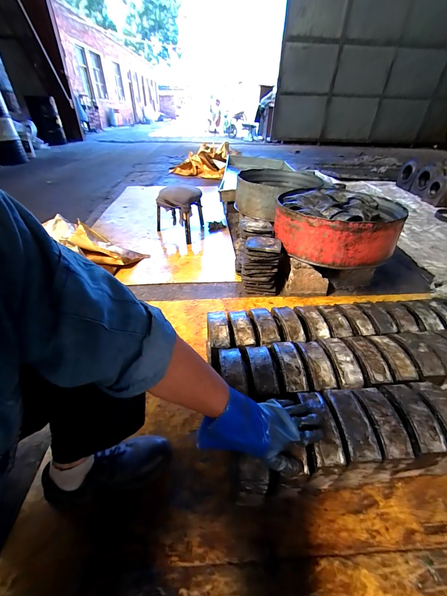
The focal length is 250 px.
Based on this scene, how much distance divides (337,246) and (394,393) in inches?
23.63

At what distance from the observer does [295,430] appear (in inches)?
19.10

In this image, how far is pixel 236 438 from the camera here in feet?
1.417

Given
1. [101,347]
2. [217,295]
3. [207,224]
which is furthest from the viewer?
[207,224]

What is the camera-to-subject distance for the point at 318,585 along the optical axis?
1.572 ft

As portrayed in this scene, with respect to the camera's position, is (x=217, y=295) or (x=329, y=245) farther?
(x=217, y=295)

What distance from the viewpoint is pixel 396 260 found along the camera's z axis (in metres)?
1.532

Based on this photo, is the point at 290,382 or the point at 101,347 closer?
the point at 101,347

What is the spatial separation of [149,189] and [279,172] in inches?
55.58

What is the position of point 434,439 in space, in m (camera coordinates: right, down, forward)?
(0.451, 0.302, 0.532)

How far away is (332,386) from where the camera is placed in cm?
64.3

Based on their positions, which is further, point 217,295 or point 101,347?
point 217,295

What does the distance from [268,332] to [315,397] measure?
23.0 cm

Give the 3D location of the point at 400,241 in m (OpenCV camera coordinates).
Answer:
(1.240, -0.397, 1.741)

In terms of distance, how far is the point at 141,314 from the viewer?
31.1cm

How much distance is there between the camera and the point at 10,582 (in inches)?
18.59

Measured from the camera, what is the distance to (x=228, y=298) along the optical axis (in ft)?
3.945

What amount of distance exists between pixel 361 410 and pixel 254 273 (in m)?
0.735

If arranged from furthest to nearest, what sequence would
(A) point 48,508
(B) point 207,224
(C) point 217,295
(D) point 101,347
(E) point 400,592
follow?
1. (B) point 207,224
2. (C) point 217,295
3. (A) point 48,508
4. (E) point 400,592
5. (D) point 101,347

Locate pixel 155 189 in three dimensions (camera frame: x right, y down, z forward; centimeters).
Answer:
(-69.3, -111.0, 253.9)

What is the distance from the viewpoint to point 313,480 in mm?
536

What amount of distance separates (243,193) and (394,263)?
1.013m

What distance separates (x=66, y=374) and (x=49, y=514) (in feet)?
1.790
